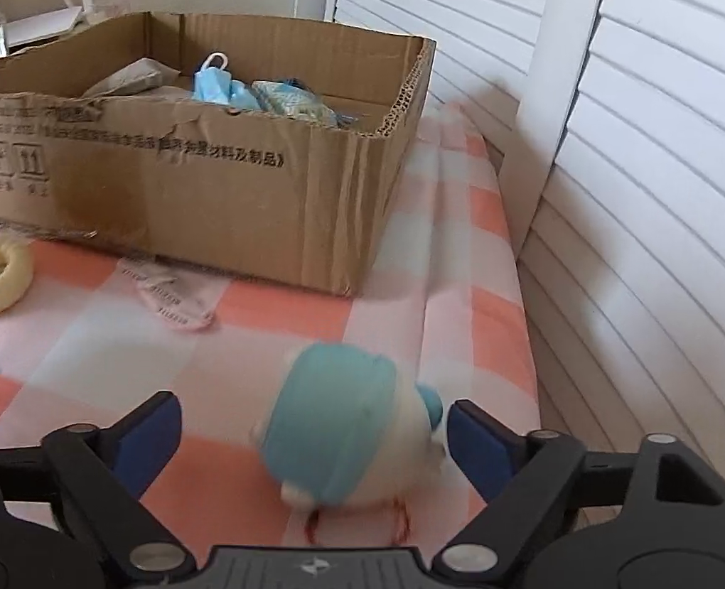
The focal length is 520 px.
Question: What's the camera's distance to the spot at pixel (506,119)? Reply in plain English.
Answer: It's roughly 42.2 centimetres from the lens.

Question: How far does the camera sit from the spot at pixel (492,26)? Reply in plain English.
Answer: About 42.1 centimetres.

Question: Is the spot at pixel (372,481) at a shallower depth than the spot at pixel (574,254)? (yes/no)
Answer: yes

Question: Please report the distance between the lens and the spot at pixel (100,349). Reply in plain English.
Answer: Somewhere near 19.0 centimetres.

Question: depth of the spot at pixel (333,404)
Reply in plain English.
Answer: That's 13.3 centimetres.

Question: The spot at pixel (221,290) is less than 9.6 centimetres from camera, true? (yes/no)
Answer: no

